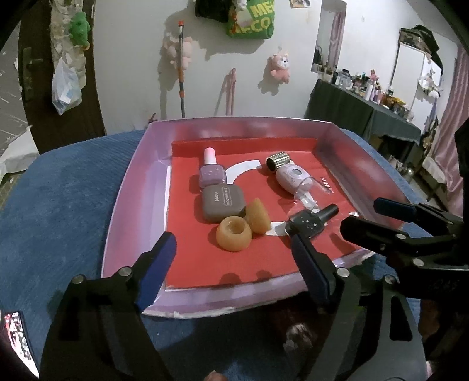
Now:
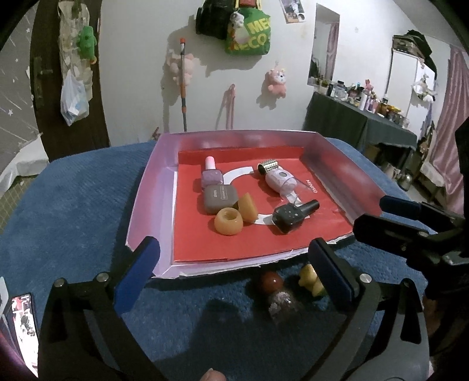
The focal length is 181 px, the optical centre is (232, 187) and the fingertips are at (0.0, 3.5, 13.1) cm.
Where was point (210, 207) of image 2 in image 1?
[211, 214]
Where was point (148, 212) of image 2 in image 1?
[134, 218]
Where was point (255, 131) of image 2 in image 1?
[261, 119]
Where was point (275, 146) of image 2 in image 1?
[284, 137]
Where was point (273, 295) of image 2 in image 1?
[288, 329]
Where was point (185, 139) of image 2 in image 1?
[180, 127]
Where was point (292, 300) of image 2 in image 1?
[309, 332]
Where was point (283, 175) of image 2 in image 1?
[298, 172]
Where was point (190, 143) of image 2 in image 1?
[186, 131]
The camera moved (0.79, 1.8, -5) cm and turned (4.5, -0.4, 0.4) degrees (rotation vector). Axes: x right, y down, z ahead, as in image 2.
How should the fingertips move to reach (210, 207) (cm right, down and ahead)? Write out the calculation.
In image 1: (211, 214)
Lens distortion: small
Without the rotation = (211, 214) rotated by (-4.5, 0.4, -0.4) degrees = (212, 229)
Shift in y = 229 - 207 = 22 px
Pixels from centre = 229 - 187 = 42 px
Depth = (focal length * move down - pixels from centre * move ahead) / shift = (181 * 1.8 - 42 * (-5)) / 22 = (325.8 - (-210)) / 22 = 535.8 / 22 = 24.4 cm
Right of the camera = (x - centre x) * depth / focal length = (210 - 232) * 24.4 / 181 = -3.0 cm
Down from the camera = (y - centre y) * depth / focal length = (207 - 187) * 24.4 / 181 = 2.7 cm
Offset = (right, down, depth) - fingertips = (-3.0, 2.7, 24.4) - (0.0, 3.5, 13.1) = (-3.0, -0.8, 11.3) cm
Between the fingers? no
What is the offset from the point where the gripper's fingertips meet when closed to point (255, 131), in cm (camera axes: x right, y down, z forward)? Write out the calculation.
In image 1: (261, 119)
Lens distortion: small
Without the rotation = (261, 119) rotated by (-4.5, 0.4, -0.4) degrees = (261, 135)
Shift in x = 261 - 255 = 6 px, too small to triangulate
Depth by eye ~ 32.1 cm
Right of the camera ~ 4.1 cm
Down from the camera ~ -10.2 cm
Offset = (right, down, depth) - fingertips = (4.1, -10.2, 32.1) - (0.0, 3.5, 13.1) = (4.1, -13.7, 19.0) cm
Between the fingers? no
